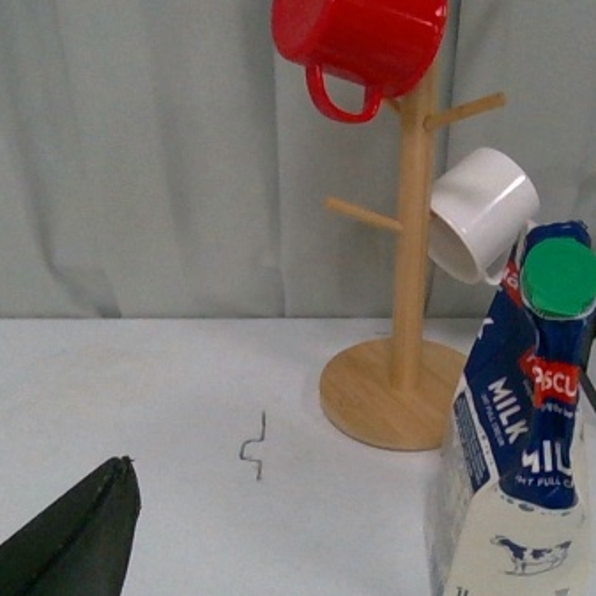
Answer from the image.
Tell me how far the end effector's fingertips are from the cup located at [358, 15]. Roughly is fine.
29 cm
